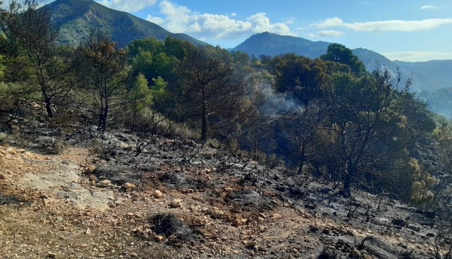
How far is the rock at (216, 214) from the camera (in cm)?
538.3
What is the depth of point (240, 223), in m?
5.184
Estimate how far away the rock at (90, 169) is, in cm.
672.3
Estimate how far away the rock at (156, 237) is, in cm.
424.6
